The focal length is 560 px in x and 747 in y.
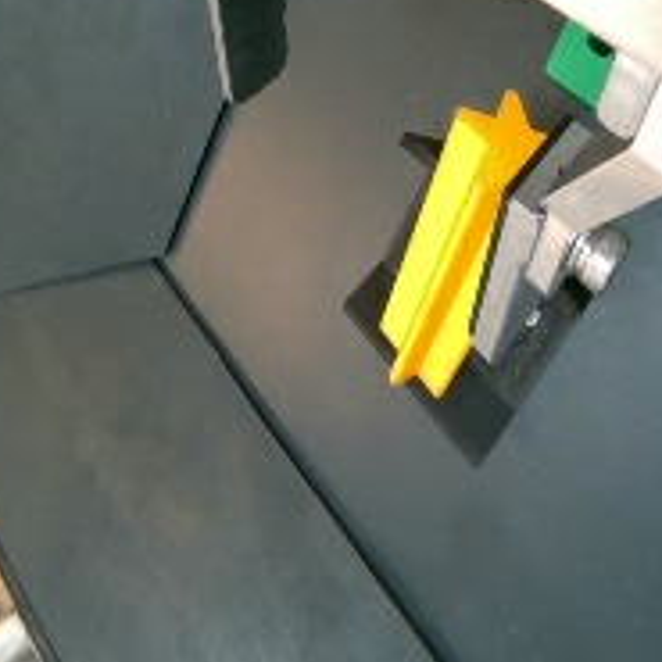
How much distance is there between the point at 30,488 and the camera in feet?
1.486

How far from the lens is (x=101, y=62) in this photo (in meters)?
0.431

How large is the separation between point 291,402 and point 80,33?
0.894 feet

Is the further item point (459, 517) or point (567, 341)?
point (459, 517)

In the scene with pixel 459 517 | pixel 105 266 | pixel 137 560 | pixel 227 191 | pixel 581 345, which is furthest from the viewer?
pixel 105 266

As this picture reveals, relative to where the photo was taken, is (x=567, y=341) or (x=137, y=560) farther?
(x=137, y=560)

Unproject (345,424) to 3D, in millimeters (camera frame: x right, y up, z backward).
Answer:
(11, -54, -441)

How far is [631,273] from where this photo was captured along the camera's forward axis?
0.328m

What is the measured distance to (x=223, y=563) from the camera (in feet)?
1.430

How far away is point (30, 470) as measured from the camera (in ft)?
1.501

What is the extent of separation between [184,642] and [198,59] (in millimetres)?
334

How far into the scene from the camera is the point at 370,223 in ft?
1.340

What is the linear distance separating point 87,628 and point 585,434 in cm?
36.6

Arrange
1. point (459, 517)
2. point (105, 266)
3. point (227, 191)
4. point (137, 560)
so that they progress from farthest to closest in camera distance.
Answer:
point (105, 266), point (227, 191), point (137, 560), point (459, 517)

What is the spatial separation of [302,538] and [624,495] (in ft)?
0.752

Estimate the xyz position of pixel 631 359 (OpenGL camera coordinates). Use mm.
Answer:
(181, -13, -334)

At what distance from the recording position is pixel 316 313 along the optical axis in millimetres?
441

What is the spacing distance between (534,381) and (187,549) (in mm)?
274

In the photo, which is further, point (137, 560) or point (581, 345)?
point (137, 560)

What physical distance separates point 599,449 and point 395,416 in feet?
0.455

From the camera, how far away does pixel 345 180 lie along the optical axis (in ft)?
1.359

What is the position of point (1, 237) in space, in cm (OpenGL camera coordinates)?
(-29.0, 6.2, -48.8)

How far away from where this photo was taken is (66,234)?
1.619 feet
